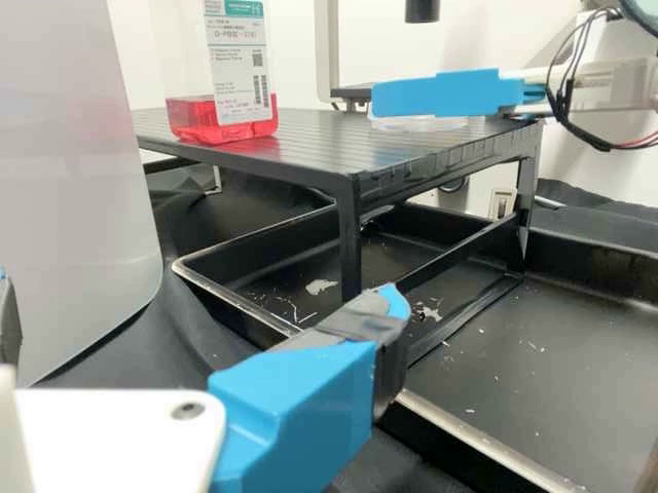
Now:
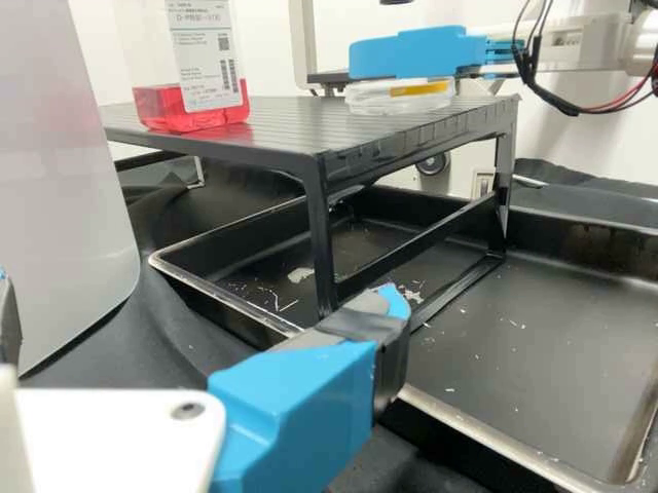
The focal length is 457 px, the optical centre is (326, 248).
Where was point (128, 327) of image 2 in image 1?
[149, 331]
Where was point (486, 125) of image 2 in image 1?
[512, 149]
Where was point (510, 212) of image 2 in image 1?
[530, 233]
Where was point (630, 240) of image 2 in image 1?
[647, 266]
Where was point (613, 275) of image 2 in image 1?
[630, 300]
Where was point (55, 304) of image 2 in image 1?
[81, 307]
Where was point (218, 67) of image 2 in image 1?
[251, 82]
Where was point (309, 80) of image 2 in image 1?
[332, 94]
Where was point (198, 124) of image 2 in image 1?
[228, 137]
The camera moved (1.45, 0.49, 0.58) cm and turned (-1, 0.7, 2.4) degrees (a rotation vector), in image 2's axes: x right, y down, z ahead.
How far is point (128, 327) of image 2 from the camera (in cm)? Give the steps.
Same point in image 1: (149, 331)
Lens distortion: small
Without the rotation = (149, 331) rotated by (1, -0.7, -2.4) degrees = (147, 331)
Shift in x = 147 - 128 = 19 px
Pixels from centre = 147 - 326 = -179 px
Depth = (focal length · move right - pixels from centre · move ahead) / shift = (457 · 1.45 - (-179) · 0.58) / 19 = (662.65 - (-103.82)) / 19 = 766.47 / 19 = 40.3 cm
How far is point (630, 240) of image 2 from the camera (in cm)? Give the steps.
Same point in image 1: (647, 266)
Lens distortion: too large to triangulate
Depth by eye ≈ 41.1 cm
